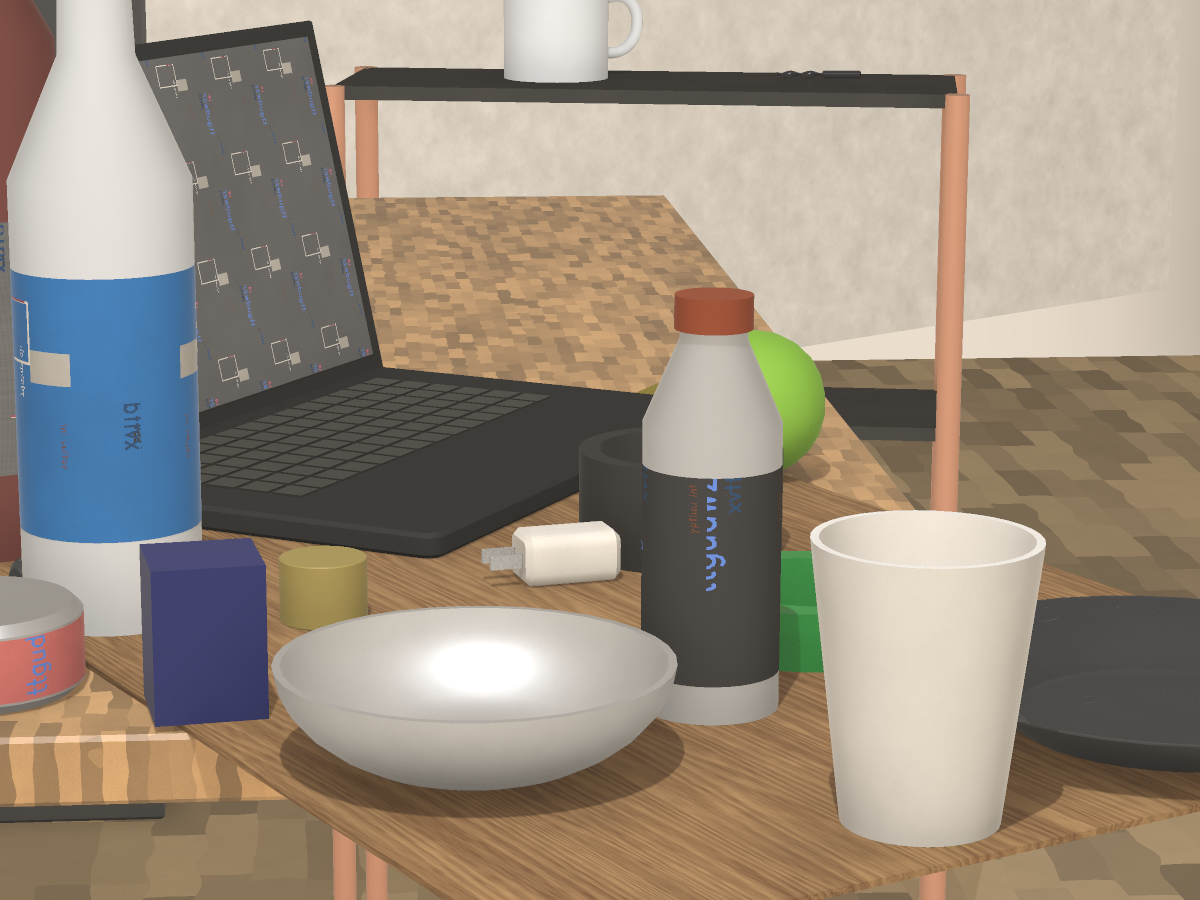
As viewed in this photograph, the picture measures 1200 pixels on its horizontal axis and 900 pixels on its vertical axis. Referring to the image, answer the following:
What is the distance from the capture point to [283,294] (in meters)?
1.673

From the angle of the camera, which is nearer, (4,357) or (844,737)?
(844,737)

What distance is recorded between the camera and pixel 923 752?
1001 mm

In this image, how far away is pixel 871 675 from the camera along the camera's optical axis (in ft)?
3.277

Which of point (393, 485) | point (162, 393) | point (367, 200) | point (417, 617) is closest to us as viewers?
point (417, 617)

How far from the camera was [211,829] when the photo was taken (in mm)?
3317

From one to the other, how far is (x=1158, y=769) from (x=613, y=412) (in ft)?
1.950

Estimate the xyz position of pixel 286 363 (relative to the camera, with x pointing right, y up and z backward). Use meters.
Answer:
(-0.173, 0.048, -1.667)

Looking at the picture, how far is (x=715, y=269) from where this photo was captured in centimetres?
218.9

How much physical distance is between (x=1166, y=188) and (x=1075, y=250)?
1.030ft

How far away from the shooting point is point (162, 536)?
125.4 cm

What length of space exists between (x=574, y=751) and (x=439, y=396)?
2.134ft

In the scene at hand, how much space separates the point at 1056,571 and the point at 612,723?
38.1cm

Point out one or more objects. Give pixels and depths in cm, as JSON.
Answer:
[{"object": "cylinder", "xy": [322, 586], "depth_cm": 125.8}, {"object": "bottle", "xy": [714, 515], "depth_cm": 112.2}]

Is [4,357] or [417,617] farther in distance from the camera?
[4,357]

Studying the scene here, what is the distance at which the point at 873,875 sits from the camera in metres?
0.987

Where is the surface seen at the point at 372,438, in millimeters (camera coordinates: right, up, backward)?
(-118, 6, -1564)

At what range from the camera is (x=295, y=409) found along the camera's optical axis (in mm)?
1634
